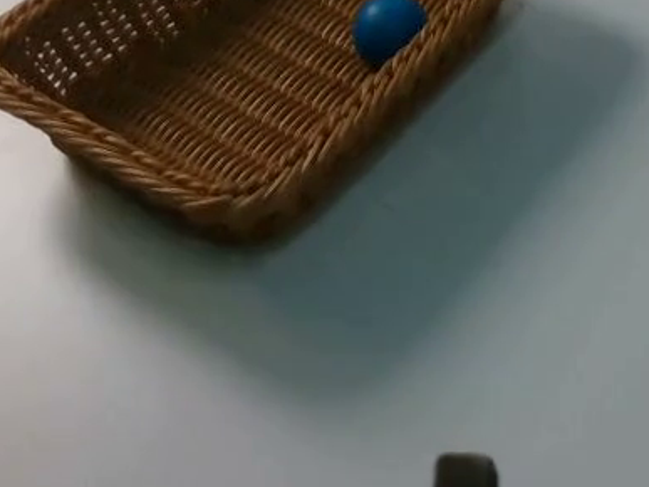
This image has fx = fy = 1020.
1. The surface at (512, 355) closer than the basket @ (267, 22)?
Yep
2. How far away from the viewer does the surface at (146, 472) sit?
44.1 cm
3. Depth reading at the surface at (458, 195)?
53.1 cm
4. Find the distance between the surface at (225, 130) and the camera.
56.1 cm
5. Need depth of the surface at (81, 46) from the camera.
57.3 cm
6. From this vantage point, how far off is the surface at (217, 125)?
56.4 cm
7. If I'm looking through this camera, how far away is the surface at (180, 74)?
59.3 cm
